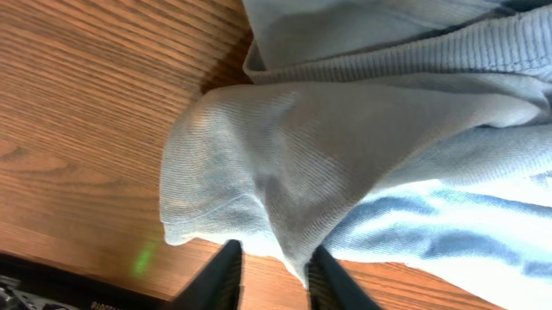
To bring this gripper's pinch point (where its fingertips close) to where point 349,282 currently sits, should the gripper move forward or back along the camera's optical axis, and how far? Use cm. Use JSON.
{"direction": "back", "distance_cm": 3.0}

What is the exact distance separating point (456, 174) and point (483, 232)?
7.1 cm

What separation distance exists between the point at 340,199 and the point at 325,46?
0.051m

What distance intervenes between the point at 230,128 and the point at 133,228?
0.161m

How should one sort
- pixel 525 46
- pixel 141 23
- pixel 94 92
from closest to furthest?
pixel 525 46, pixel 141 23, pixel 94 92

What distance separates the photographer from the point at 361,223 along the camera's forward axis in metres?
0.130

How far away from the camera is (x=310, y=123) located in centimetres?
8.7

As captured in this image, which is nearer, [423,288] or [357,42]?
[357,42]

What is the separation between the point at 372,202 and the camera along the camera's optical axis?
12.9 centimetres

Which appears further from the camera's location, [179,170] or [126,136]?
[126,136]

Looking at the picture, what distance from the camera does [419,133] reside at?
0.077 metres

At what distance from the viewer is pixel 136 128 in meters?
0.142

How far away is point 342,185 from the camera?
0.082 meters

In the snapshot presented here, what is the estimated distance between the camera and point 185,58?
11.2 centimetres

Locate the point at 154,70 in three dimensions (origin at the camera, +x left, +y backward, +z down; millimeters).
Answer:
(51, -117, -36)

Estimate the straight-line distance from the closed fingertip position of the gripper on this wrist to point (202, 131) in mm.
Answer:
51

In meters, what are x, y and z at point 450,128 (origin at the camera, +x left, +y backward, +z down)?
(-0.048, -0.078, -0.008)

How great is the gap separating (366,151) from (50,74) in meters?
0.143

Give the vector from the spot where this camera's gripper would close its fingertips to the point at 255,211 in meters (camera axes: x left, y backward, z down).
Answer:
(0.008, -0.027, -0.009)

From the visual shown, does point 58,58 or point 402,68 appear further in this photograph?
point 58,58

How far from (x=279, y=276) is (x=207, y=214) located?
0.131m

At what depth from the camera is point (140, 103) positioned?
131 mm

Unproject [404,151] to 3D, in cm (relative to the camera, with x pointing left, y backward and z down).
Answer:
(-3.5, -7.7, -0.1)

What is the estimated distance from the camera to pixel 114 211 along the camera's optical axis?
0.661 ft

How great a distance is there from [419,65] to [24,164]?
23.2cm

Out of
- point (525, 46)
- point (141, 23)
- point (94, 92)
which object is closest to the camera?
point (525, 46)

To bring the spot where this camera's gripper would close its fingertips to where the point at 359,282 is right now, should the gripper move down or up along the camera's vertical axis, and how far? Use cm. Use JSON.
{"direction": "down", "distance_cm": 6.3}
